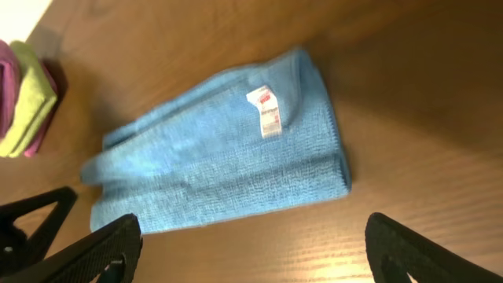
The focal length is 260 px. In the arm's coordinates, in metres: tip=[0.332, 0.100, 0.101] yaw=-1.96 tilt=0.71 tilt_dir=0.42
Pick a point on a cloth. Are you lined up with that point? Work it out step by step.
Cloth: at (220, 164)
Going straight down, the gripper lands at: (318, 198)
Gap right in the image ≈ -0.088 m
Gap up in the image ≈ 0.019 m
Image right, in the arm's axes = (cos(yaw), sin(yaw)) = (cos(-1.96), sin(-1.96)) = (-0.379, -0.925)
Image up, in the arm's axes = (-sin(yaw), cos(yaw)) = (0.925, -0.379)
Move = gap right × image right + gap up × image up = -0.088 × (-0.379, -0.925) + 0.019 × (0.925, -0.379) = (0.051, 0.074) m
New position = tip + move = (0.332, 0.100) + (0.051, 0.074) = (0.383, 0.174) m
Distance to move = √(0.051² + 0.074²) = 0.090 m
Lined up (within 0.02 m)? 0.090 ≥ 0.02, so no
